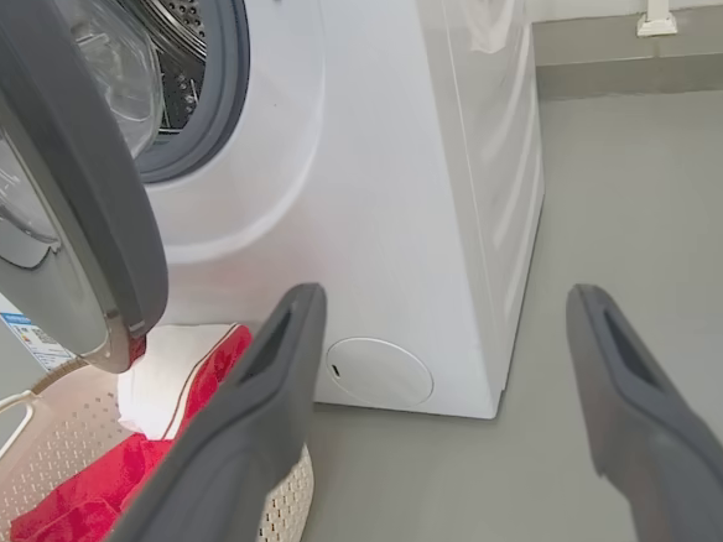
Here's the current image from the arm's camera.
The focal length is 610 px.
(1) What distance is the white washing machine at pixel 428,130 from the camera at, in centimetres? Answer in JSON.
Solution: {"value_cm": 38.5}
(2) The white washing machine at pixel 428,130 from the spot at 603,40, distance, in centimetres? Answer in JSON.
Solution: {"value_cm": 80.1}
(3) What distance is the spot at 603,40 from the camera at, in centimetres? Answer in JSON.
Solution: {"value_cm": 100.8}
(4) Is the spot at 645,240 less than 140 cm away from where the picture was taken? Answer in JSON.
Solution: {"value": true}
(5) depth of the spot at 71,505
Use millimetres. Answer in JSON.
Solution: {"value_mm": 582}
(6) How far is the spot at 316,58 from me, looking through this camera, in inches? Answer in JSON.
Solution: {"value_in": 15.5}
